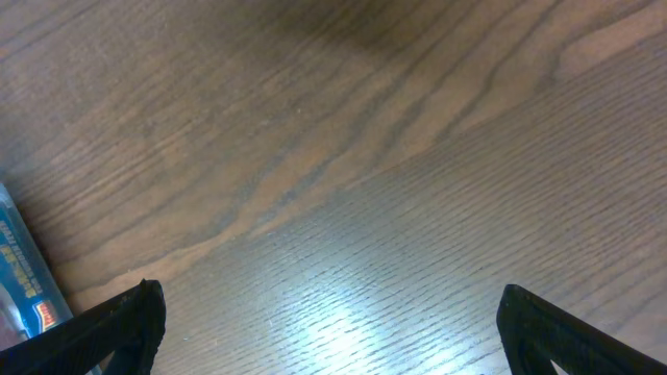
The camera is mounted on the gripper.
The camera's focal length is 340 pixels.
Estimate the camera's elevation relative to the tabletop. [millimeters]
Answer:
The camera is at 223mm.
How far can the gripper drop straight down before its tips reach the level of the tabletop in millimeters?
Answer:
The drop is 134mm.
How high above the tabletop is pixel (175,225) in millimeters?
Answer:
Its height is 0mm.
